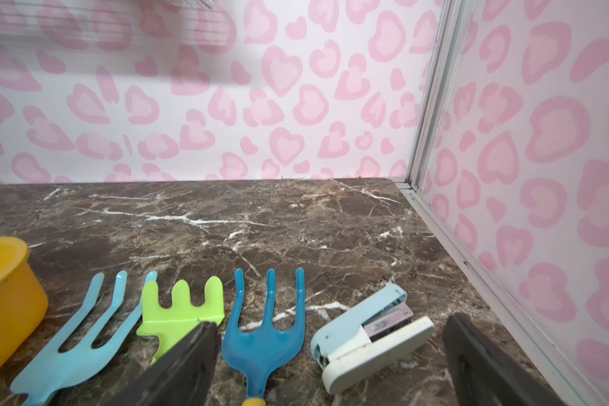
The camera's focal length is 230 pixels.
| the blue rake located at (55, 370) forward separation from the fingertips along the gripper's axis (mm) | 39 |
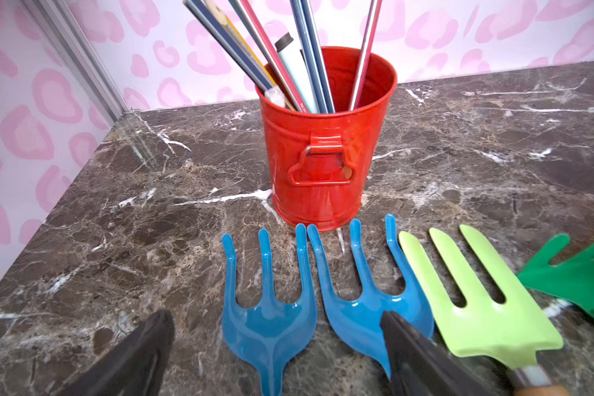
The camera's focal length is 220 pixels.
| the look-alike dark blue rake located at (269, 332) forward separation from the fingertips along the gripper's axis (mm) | 38 |
